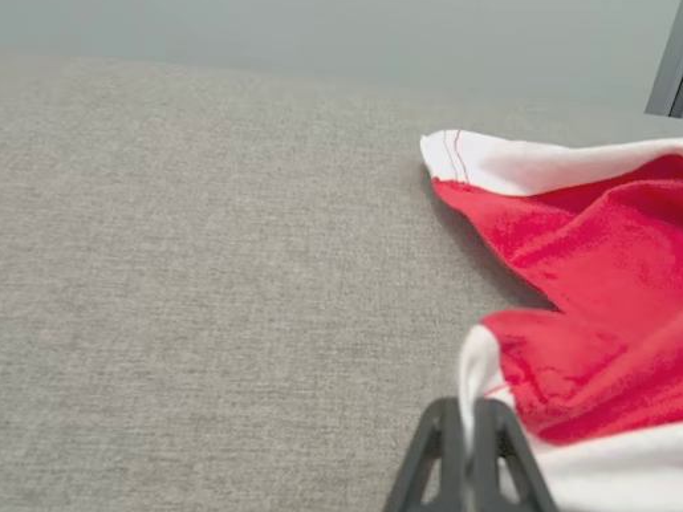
Q1. Point column 524, row 190 and point column 27, row 110: which one is nearer to the camera?
A1. point column 524, row 190

Q2. Would you say point column 398, row 427 lies more than 20 centimeters from where the camera is? Yes or no?
A2. no

Q3. Can you estimate how far point column 539, row 267 is from point column 27, row 110?
A3. approx. 24 centimeters

Q4. Depth-wise, which is further back, point column 47, row 490 or point column 539, row 267?
A4. point column 539, row 267

